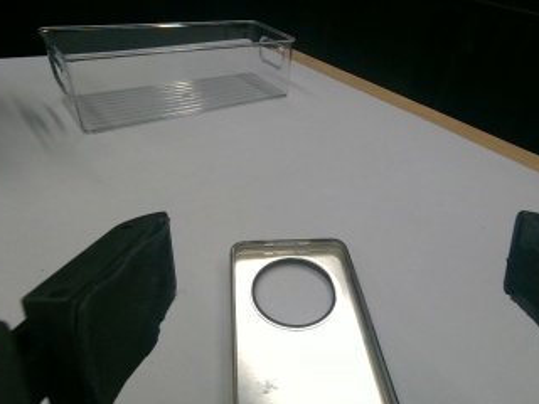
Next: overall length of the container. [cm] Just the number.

25.5

